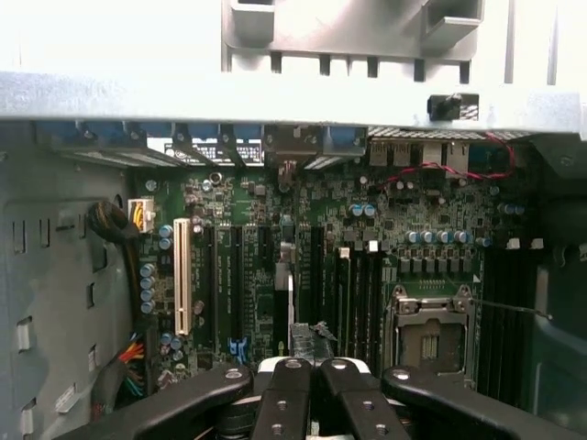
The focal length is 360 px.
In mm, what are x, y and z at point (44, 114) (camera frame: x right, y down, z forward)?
(-84, -37, 121)

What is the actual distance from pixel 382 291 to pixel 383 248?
4.2 cm

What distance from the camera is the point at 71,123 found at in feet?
0.505

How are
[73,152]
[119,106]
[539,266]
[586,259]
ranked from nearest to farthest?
[119,106]
[73,152]
[586,259]
[539,266]

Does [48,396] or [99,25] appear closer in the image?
[48,396]

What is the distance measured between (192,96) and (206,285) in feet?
0.595

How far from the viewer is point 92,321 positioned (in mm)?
217

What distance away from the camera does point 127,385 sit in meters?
0.243

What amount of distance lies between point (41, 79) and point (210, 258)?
6.84 inches

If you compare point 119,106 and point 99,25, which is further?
point 99,25

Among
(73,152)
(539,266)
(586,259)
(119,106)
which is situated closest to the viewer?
(119,106)

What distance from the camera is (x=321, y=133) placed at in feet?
0.552

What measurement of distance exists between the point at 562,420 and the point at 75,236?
0.368m

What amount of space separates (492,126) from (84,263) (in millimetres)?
217

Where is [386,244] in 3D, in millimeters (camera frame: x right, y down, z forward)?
(70, 15, 270)

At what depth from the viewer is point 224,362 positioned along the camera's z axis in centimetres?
28.4

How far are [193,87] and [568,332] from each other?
31.5 cm

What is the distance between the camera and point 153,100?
0.123 m

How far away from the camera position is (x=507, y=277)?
11.67 inches

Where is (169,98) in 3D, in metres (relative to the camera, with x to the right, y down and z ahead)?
(-0.042, -0.043, 0.123)

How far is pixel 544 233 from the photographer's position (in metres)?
0.288

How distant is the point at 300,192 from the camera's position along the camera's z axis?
0.279 m
